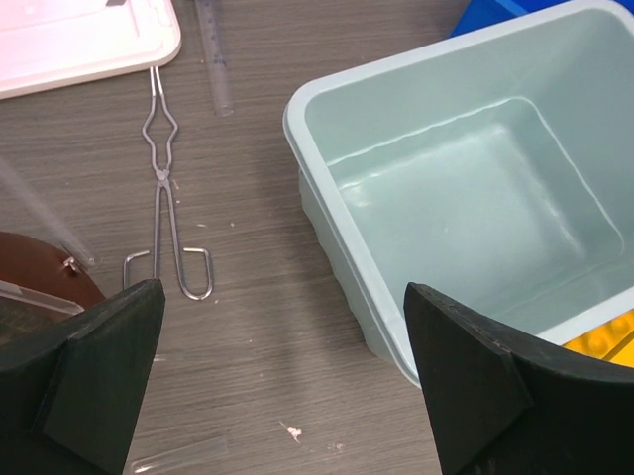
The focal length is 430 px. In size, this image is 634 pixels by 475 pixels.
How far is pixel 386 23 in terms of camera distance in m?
0.50

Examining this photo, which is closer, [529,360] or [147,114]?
[529,360]

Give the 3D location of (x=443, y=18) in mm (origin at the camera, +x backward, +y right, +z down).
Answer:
(-510, 148, -258)

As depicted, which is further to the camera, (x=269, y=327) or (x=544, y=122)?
(x=544, y=122)

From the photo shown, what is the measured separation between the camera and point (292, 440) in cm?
34.9

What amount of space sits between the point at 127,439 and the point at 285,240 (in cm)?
29.1

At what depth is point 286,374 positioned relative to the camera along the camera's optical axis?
1.192 ft

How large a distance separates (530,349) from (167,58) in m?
0.44

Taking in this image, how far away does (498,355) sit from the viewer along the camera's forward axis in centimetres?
8.6

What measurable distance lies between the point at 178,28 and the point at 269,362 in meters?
0.35

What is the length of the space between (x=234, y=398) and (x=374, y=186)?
0.23 m

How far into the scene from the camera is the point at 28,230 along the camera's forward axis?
1.197ft

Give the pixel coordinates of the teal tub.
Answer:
[330,246]

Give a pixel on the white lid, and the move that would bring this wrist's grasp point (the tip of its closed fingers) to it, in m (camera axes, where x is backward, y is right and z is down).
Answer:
(20,49), offset (-0.263, -0.289, -0.209)

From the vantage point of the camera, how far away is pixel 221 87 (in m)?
0.42

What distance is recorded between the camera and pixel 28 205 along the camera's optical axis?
1.220 ft

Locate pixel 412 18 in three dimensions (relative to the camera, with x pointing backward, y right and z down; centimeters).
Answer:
(-50.4, 11.1, -25.6)

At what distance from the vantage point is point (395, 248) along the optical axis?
0.41 m

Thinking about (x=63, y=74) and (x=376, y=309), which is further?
(x=63, y=74)
